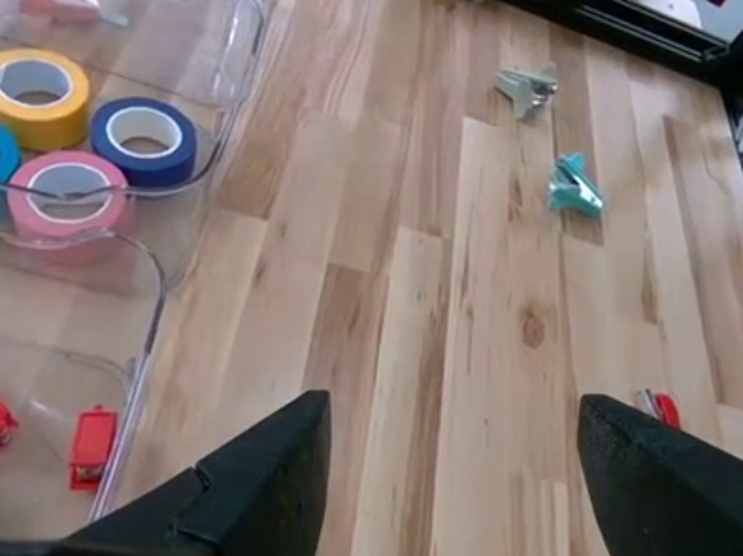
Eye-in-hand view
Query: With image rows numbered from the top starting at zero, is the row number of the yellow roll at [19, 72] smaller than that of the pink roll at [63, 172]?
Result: yes
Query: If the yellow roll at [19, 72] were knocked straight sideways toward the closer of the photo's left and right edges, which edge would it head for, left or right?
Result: left
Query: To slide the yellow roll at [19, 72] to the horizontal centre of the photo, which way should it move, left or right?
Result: right
